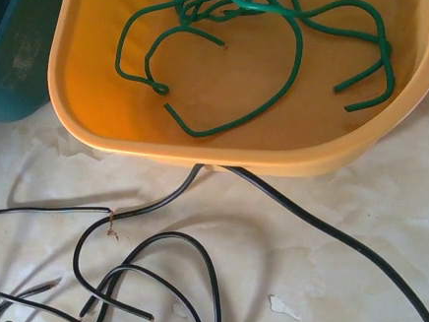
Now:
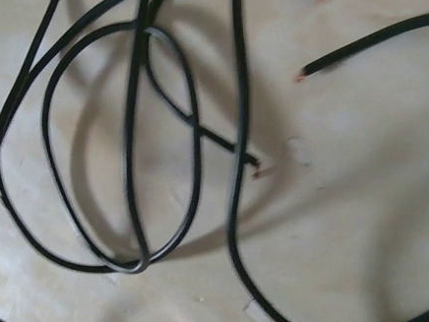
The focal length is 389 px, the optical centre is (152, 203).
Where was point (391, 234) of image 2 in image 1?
out of view
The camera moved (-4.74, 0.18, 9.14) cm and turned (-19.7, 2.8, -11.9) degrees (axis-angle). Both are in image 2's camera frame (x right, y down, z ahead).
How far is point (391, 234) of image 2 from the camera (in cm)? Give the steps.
Same point in image 1: out of view, so can't triangulate
Depth ≈ 11.5 cm
